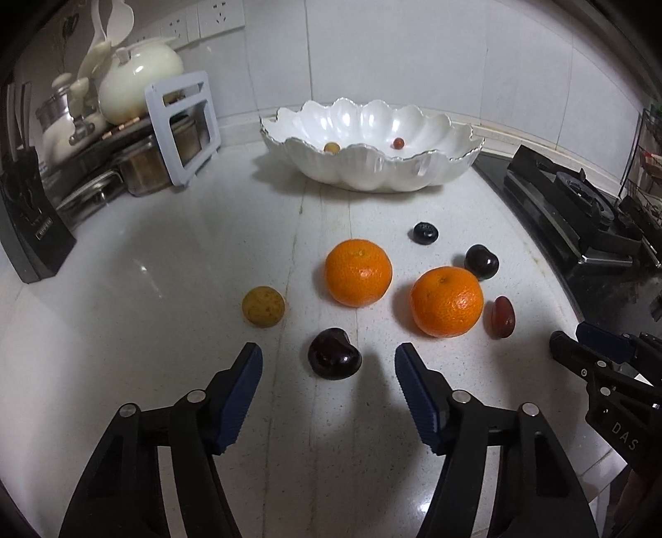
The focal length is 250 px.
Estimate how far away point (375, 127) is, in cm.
36.7
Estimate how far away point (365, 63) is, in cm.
32.1
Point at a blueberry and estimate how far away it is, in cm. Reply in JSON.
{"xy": [426, 234], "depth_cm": 20.3}
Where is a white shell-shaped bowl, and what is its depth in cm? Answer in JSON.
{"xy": [417, 169], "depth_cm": 19.9}
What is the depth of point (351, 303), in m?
0.158
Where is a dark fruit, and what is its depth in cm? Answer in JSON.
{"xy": [334, 357], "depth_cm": 12.5}
